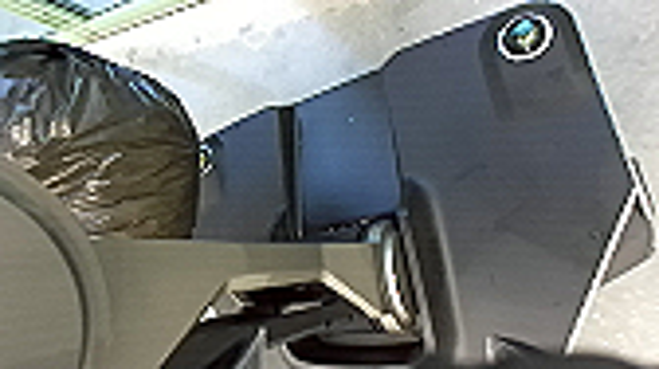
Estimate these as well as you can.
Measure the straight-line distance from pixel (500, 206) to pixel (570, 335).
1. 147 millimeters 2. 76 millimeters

1.

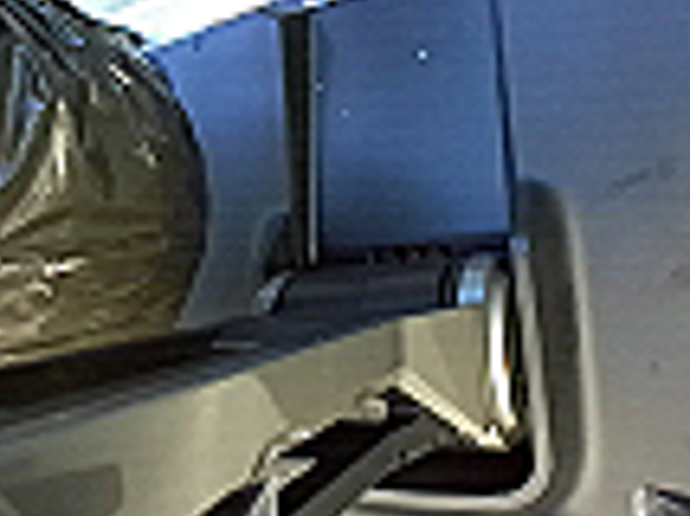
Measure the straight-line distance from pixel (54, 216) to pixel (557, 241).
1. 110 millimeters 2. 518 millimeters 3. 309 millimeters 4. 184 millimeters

3.

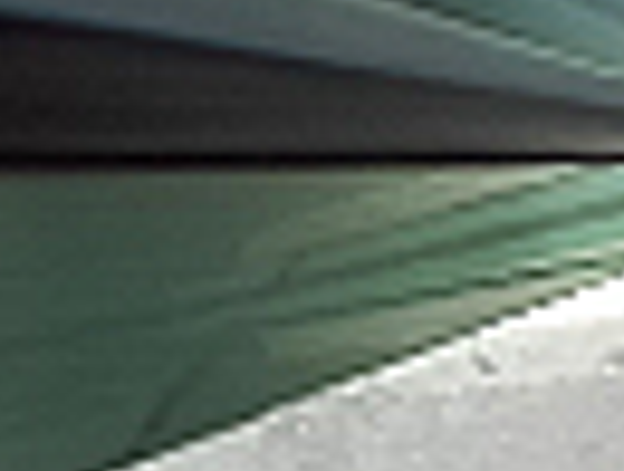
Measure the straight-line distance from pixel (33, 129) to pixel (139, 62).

17 millimeters

